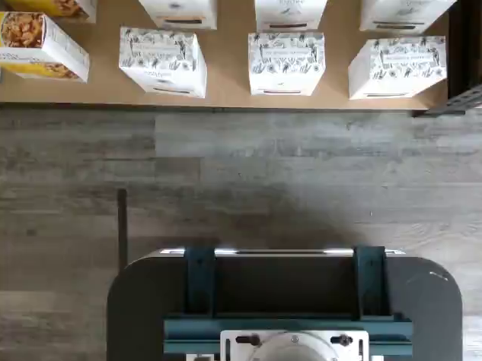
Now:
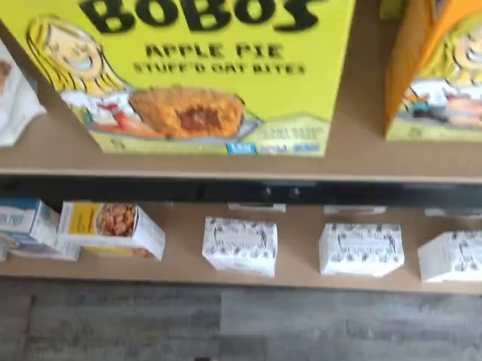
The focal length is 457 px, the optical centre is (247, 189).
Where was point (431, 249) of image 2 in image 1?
[357, 62]
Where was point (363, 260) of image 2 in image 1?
[284, 71]
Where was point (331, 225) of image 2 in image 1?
[254, 34]
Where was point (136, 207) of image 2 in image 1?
[43, 16]
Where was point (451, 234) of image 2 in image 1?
[373, 42]
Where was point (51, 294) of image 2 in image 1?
out of view
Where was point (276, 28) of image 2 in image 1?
out of view
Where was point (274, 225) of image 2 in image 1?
[194, 35]
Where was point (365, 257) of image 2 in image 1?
[286, 67]
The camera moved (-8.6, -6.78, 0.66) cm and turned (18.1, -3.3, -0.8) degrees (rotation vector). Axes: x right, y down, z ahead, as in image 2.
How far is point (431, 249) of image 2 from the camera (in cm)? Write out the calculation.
Same point in image 1: (357, 62)
Lens distortion: small
Corrected for the turn = (357, 62) rotated by (-18.1, 3.3, 0.8) degrees = (382, 210)
Disparity in x = 382 - 431 = -49 px
Pixels from centre = 382 - 247 = 135 px
Depth = (focal length * move right - pixels from centre * move ahead) / disparity = (457 * (-8.6) - 135 * 0.66) / (-49) = (-3930.2 - 89.1) / (-49) = -4019.3 / (-49) = 82.0 cm
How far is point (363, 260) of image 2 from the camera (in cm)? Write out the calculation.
Same point in image 1: (284, 71)
Lens distortion: small
Corrected for the turn = (284, 71) rotated by (-18.1, 3.3, 0.8) degrees = (310, 218)
Disparity in x = 310 - 363 = -53 px
Pixels from centre = 310 - 247 = 63 px
Depth = (focal length * move right - pixels from centre * move ahead) / disparity = (457 * (-8.6) - 63 * 0.66) / (-53) = (-3930.2 - 41.58) / (-53) = -3971.78 / (-53) = 74.9 cm
